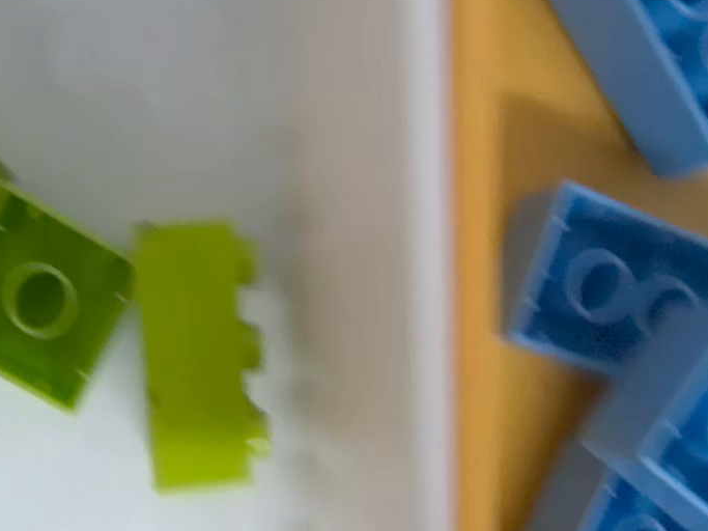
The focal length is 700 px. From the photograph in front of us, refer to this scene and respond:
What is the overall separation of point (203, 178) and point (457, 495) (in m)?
0.086

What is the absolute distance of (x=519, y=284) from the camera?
0.159 metres

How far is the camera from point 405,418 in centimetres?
11.1

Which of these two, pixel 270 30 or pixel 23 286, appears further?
pixel 270 30

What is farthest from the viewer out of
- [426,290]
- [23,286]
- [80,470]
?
[80,470]

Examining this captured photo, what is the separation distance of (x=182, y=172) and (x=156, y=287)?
0.038m

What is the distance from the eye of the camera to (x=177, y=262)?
0.416 feet

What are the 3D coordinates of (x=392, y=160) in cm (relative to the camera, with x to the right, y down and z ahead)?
(0.5, -1.4, 11.4)

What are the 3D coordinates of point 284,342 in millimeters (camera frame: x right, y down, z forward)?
(-16, 16, 157)

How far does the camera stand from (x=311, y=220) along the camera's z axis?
0.147 metres

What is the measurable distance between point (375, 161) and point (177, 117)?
0.188 feet

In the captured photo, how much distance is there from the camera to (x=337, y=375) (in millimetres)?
137

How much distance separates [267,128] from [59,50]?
0.047 m

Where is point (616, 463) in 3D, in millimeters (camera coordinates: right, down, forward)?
(49, 37, 146)

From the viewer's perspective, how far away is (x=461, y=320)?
0.108 m

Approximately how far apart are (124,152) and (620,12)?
4.17 inches

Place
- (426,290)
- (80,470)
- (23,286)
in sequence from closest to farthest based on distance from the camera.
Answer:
(426,290)
(23,286)
(80,470)

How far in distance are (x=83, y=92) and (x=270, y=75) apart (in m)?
0.040

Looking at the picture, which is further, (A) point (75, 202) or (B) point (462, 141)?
(A) point (75, 202)

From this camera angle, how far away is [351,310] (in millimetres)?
130

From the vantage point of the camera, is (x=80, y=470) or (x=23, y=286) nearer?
(x=23, y=286)

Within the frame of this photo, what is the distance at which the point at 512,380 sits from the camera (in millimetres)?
181

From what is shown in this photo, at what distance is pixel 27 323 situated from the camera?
12.7 cm
